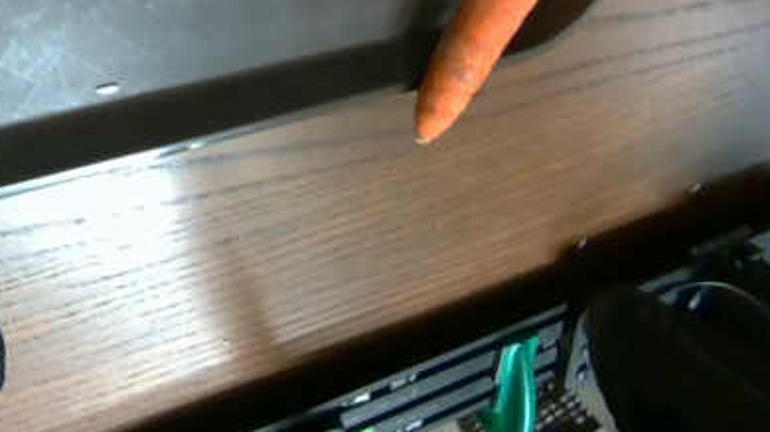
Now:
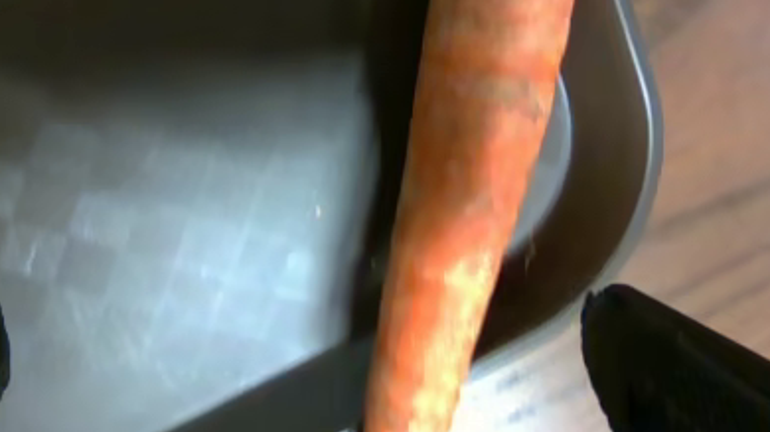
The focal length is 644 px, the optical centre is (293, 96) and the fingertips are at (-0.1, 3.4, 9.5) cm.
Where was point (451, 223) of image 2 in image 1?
out of view
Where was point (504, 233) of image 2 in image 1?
out of view
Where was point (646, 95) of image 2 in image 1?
out of view
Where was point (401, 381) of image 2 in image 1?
[469, 45]
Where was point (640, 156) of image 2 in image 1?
out of view
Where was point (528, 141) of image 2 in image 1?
out of view
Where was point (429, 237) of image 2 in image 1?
out of view
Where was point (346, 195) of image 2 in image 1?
out of view
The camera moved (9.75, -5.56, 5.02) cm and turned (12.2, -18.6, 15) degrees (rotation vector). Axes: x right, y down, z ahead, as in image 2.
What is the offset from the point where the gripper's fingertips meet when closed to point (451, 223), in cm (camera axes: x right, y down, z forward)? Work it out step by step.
In image 1: out of view, so can't triangulate
Estimated depth: about 12.6 cm
Right of the camera = (x - centre x) * depth / focal length = (451 - 293) * 12.6 / 644 = 3.1 cm
Down from the camera = (y - centre y) * depth / focal length = (223 - 96) * 12.6 / 644 = 2.5 cm
Offset = (right, down, depth) - fingertips = (3.1, 2.5, 12.6) - (-0.1, 3.4, 9.5) = (3.2, -0.9, 3.1) cm
Would the fingertips close on that exact spot? no
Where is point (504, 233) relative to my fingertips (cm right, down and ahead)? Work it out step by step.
In image 1: out of view, so can't triangulate
Estimated depth: about 12.8 cm
Right of the camera = (x - centre x) * depth / focal length = (504 - 293) * 12.8 / 644 = 4.2 cm
Down from the camera = (y - centre y) * depth / focal length = (233 - 96) * 12.8 / 644 = 2.7 cm
Offset = (right, down, depth) - fingertips = (4.2, 2.7, 12.8) - (-0.1, 3.4, 9.5) = (4.3, -0.7, 3.3) cm
Would the fingertips close on that exact spot? no
